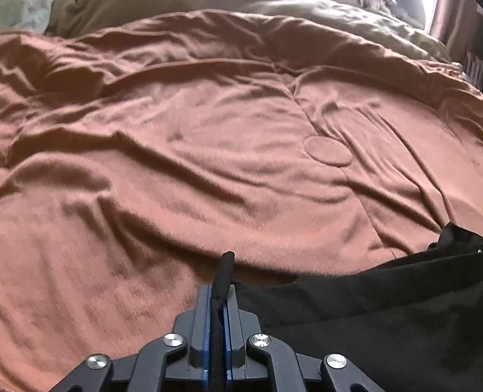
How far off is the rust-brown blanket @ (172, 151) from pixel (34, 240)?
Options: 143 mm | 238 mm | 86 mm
143 mm
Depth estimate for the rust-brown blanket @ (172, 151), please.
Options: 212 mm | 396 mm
212 mm
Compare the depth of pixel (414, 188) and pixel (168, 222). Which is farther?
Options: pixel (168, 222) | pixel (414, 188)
pixel (414, 188)
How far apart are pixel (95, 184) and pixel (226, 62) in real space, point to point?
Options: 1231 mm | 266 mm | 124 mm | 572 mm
266 mm
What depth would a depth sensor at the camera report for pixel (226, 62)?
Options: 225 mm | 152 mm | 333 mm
333 mm
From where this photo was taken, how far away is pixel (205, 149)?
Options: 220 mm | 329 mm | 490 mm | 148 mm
220 mm
